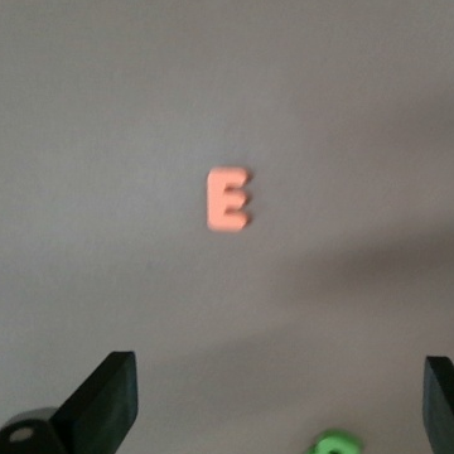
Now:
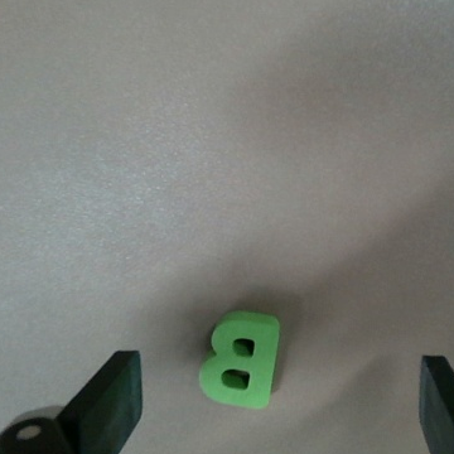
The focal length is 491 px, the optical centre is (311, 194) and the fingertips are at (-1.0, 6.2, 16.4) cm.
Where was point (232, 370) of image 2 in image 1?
out of view
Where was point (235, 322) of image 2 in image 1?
[330, 440]
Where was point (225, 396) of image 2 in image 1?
out of view
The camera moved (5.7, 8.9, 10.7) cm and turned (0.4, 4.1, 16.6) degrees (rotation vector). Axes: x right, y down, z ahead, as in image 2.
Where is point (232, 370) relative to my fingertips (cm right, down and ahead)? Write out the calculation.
In image 1: out of view, so can't triangulate
Depth ≈ 17.1 cm
Right of the camera = (x - centre x) * depth / focal length = (232 - 311) * 17.1 / 491 = -2.8 cm
Down from the camera = (y - centre y) * depth / focal length = (370 - 194) * 17.1 / 491 = 6.1 cm
From the fingertips = (right, down, depth) - fingertips = (-2.8, 6.1, 17.1) - (-1.0, 6.2, 16.4) = (-1.8, -0.1, 0.7) cm
Between the fingers? maybe
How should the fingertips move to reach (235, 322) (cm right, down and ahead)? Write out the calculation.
In image 1: (330, 440)
Lens distortion: small
Without the rotation = (330, 440) rotated by (-0.4, -4.1, -16.6) degrees = (365, 432)
Parallax in x = 365 - 235 = 130 px
Pixels from centre = 365 - 311 = 54 px
Depth = (focal length * move right - pixels from centre * move ahead) / parallax = (491 * 5.7 - 54 * 10.7) / 130 = (2798.7 - 577.8) / 130 = 2220.9 / 130 = 17.1 cm
Right of the camera = (x - centre x) * depth / focal length = (235 - 311) * 17.1 / 491 = -2.6 cm
Down from the camera = (y - centre y) * depth / focal length = (322 - 194) * 17.1 / 491 = 4.5 cm
From the fingertips = (right, down, depth) - fingertips = (-2.6, 4.5, 17.1) - (-1.0, 6.2, 16.4) = (-1.6, -1.7, 0.7) cm
Between the fingers? maybe
